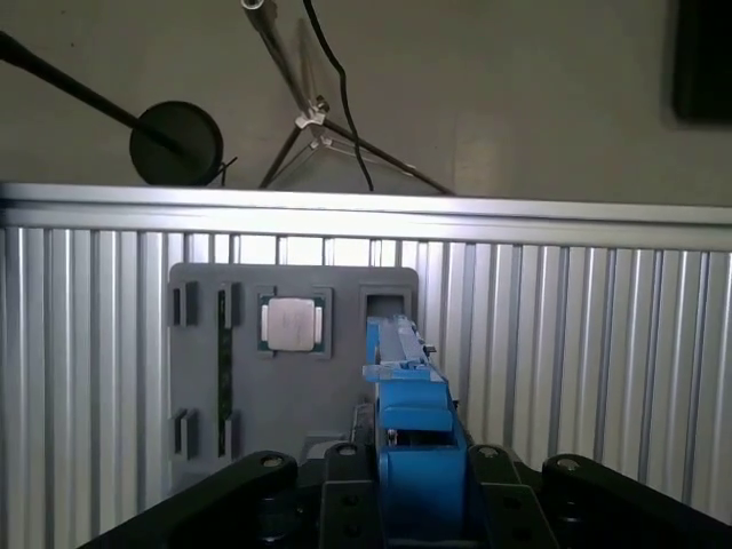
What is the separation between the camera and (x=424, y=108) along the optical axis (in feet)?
3.867

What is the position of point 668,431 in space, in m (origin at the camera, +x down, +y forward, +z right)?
(0.134, 0.386, 0.261)

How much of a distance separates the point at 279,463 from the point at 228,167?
1192 mm

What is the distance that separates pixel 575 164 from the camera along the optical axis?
3.892 ft

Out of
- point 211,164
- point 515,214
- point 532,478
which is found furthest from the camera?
point 211,164

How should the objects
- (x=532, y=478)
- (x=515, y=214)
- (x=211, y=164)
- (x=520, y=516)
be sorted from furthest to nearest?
(x=211, y=164), (x=515, y=214), (x=532, y=478), (x=520, y=516)

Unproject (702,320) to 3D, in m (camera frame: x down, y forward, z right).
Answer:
(0.038, 0.384, 0.290)

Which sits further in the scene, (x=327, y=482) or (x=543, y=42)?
(x=543, y=42)

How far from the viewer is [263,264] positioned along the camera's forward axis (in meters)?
0.371

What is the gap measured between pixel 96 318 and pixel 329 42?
1.026 metres

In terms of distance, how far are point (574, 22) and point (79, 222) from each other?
1.282 m

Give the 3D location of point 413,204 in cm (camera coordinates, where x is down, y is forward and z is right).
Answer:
(-6.1, 37.5, 3.8)

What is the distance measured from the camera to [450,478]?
10.1 cm

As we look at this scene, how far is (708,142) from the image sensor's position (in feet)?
3.867

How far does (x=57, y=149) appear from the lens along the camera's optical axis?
1196 millimetres

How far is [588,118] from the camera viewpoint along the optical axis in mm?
1181

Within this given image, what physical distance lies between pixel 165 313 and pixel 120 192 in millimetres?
109

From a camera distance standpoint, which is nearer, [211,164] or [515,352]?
[515,352]

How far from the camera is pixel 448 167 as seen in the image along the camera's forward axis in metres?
1.187

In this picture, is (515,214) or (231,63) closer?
(515,214)

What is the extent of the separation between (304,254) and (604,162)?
109.7 cm

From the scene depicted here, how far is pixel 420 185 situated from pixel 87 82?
92.4 cm

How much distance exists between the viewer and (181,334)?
1.225 feet
